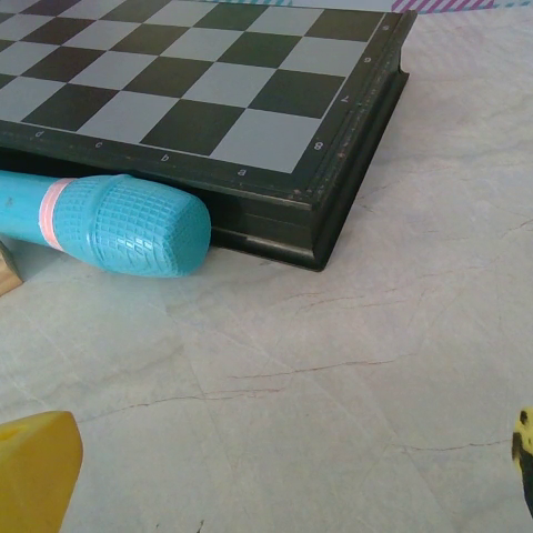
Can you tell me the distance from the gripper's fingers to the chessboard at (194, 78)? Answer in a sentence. Right now, the chessboard at (194, 78) is 8.4 in from the gripper tips.
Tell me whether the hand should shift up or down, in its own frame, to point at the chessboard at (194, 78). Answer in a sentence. In the tool frame, pointing straight at the chessboard at (194, 78) requires the gripper to move up.
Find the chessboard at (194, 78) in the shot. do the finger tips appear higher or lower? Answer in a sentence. The finger tips are lower in the shot.
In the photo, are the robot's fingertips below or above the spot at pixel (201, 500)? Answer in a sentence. The robot's fingertips appear above the spot at pixel (201, 500) in the photo.
